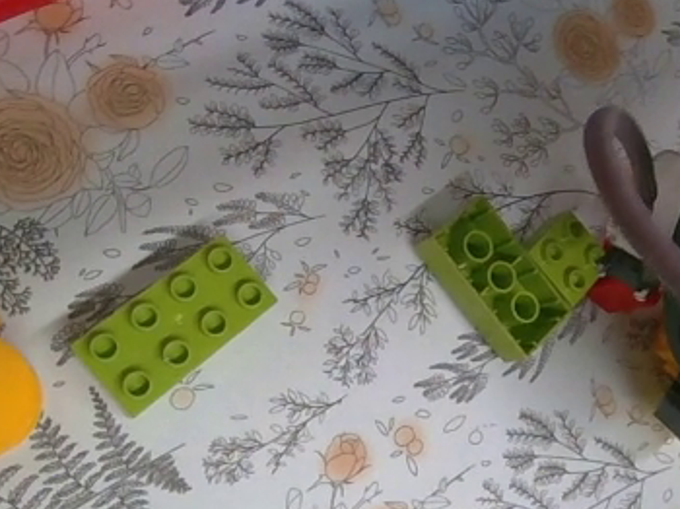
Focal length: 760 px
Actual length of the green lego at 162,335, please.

Looks like 6.3 cm.

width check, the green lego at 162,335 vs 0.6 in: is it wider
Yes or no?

yes

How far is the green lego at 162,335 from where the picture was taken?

It's 25.5 cm away.

